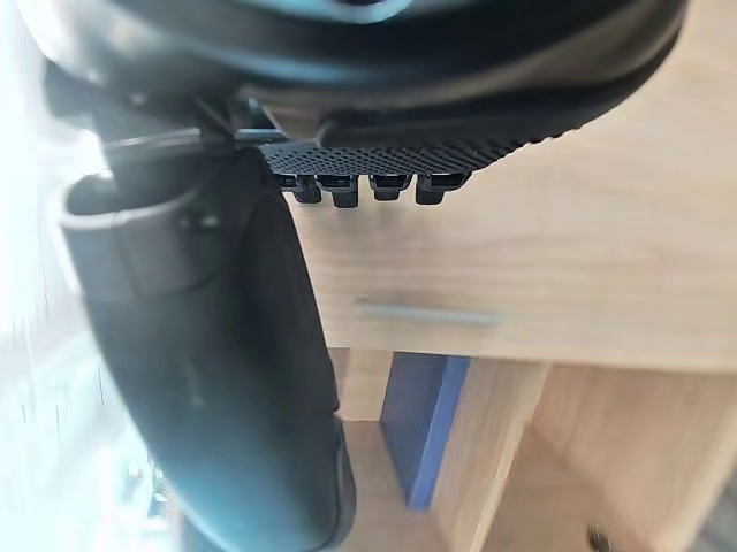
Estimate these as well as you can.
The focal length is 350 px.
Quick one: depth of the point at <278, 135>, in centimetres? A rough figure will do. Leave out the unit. 6
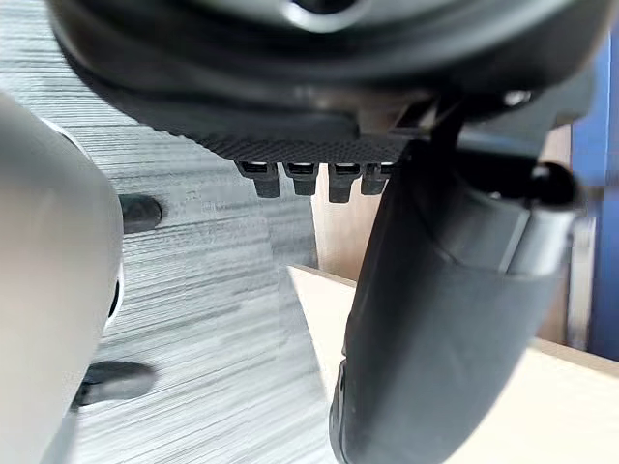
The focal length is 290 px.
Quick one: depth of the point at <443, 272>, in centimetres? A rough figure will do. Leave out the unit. 5
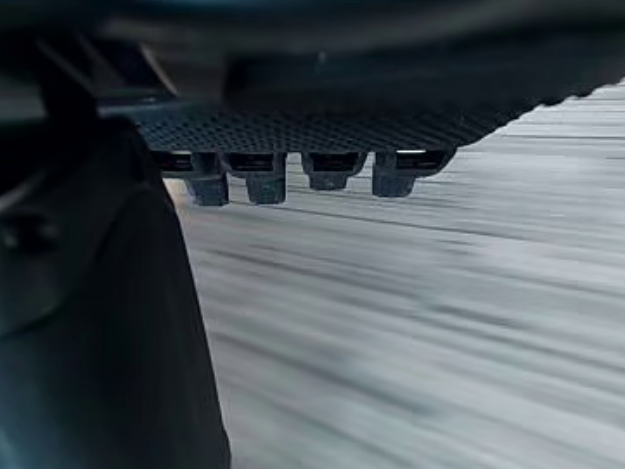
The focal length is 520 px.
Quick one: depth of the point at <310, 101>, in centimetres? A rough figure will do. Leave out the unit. 6
